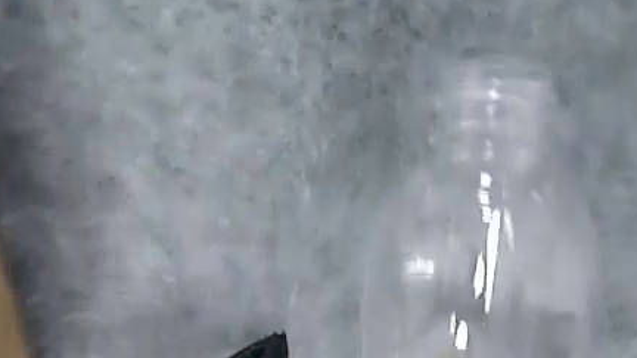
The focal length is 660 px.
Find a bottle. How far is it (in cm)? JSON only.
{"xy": [481, 248], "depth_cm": 14.2}
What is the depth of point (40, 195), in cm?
14.2
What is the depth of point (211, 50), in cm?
12.8
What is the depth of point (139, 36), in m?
0.13
